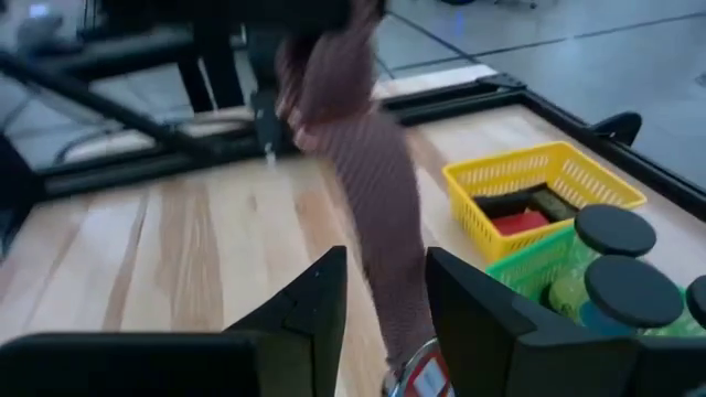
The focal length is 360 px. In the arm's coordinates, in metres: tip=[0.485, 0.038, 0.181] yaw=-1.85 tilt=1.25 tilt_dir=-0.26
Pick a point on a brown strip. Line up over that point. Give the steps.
Brown strip: at (370, 175)
Going straight down, the gripper lands at: (387, 261)
Offset right in the picture ≈ -0.004 m
Offset up in the picture ≈ 0.007 m
Picture right, in the arm's axes = (cos(yaw), sin(yaw)) = (cos(-1.85), sin(-1.85)) = (-0.276, -0.961)
Picture up, in the arm's axes = (-sin(yaw), cos(yaw)) = (0.961, -0.276)
Move = offset right × picture right + offset up × picture up = -0.004 × (-0.276, -0.961) + 0.007 × (0.961, -0.276) = (0.008, 0.002) m
New position = tip + move = (0.485, 0.038) + (0.008, 0.002) = (0.493, 0.040) m
Distance to move = √(0.008² + 0.002²) = 0.008 m
Already lined up (within 0.02 m)? 0.008 < 0.02, so yes
